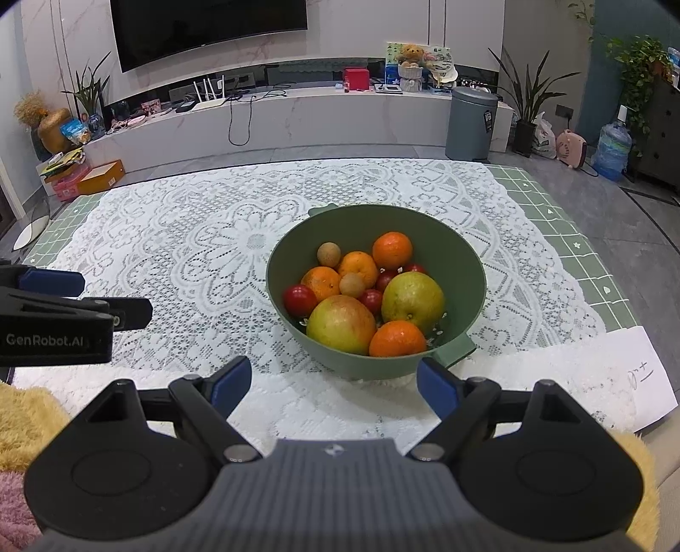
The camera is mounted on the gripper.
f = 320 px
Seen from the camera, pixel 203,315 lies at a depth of 350 millimetres.
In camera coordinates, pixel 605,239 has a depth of 1087 millimetres.
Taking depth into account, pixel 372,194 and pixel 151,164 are 1834 millimetres apart.
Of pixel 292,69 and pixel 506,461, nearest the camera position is pixel 506,461.
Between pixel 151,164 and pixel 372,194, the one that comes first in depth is pixel 372,194.
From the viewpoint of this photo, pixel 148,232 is 477 millimetres away.
